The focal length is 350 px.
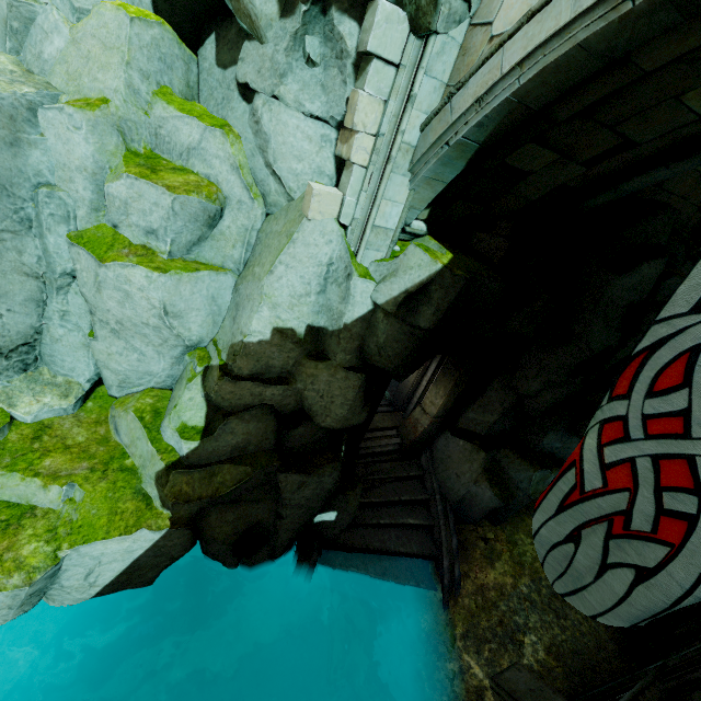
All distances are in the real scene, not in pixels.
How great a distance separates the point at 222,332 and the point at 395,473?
673 cm

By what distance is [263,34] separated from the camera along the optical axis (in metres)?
4.94

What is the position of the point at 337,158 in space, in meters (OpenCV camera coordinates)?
(-0.20, -3.07, 5.59)

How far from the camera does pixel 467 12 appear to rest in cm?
422

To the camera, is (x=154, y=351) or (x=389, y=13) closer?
(x=389, y=13)

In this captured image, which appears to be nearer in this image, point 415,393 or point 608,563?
point 608,563

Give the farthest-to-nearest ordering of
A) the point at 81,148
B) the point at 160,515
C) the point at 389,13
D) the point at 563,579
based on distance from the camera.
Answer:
the point at 160,515 > the point at 81,148 > the point at 389,13 > the point at 563,579

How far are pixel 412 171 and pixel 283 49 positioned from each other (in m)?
2.41

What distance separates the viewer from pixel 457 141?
14.9 ft

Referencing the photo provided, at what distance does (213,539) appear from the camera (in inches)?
278

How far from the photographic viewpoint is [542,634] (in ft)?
28.1

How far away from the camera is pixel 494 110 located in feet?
13.3

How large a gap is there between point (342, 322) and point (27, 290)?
18.3 ft

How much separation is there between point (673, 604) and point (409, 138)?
5.71 metres

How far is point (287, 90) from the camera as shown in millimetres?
5176

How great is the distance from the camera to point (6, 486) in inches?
234

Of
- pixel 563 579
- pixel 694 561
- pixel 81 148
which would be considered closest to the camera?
pixel 694 561

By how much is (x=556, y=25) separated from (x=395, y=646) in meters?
11.2

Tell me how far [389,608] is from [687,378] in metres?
9.16

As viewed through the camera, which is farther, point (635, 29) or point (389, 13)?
point (389, 13)

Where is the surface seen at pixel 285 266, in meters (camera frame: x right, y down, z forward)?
(-1.06, -1.36, 5.68)

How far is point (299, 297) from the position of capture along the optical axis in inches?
237

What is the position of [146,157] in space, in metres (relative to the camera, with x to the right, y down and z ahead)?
(-3.50, -3.31, 6.01)
